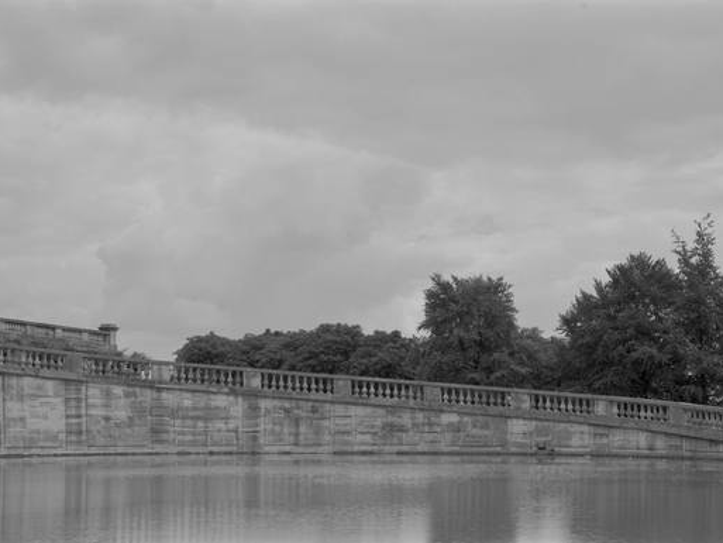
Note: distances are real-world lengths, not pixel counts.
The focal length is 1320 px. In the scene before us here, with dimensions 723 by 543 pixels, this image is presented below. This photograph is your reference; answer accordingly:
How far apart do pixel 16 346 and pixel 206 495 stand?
16.0 meters

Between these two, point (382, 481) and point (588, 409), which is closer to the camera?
point (382, 481)

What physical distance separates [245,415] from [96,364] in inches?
191

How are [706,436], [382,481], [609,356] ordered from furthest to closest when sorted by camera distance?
[609,356], [706,436], [382,481]

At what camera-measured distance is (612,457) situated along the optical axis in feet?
132

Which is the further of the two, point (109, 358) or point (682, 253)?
point (682, 253)

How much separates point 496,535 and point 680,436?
2343 centimetres

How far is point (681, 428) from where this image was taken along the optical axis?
40370mm

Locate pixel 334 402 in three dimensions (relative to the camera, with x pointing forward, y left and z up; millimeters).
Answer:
(41632, 845, -4138)

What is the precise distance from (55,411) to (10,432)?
145 centimetres

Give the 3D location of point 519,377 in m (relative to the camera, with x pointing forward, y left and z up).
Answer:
(62.54, -7.49, -5.02)

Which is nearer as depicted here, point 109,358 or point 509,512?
point 509,512

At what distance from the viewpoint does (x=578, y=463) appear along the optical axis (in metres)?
37.9

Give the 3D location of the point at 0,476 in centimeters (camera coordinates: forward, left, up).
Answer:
(2957, 808, -457)

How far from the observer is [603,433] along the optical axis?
40980 mm

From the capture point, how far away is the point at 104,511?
21060mm

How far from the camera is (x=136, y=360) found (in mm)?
40361

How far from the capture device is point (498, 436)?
137 feet

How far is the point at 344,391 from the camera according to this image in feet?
138

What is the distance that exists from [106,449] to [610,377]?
2361 cm

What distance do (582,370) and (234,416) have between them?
21.6m

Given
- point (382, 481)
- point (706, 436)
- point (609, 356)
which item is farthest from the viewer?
point (609, 356)

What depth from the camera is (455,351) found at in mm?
64594
